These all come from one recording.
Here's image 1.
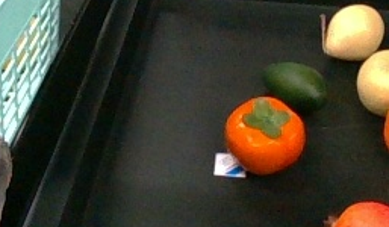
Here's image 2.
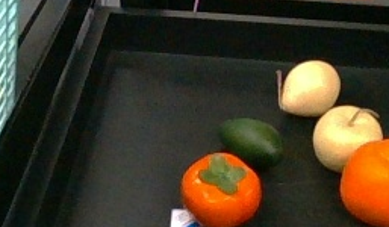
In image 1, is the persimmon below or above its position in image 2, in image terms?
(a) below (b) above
(b) above
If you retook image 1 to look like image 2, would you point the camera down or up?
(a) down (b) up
(b) up
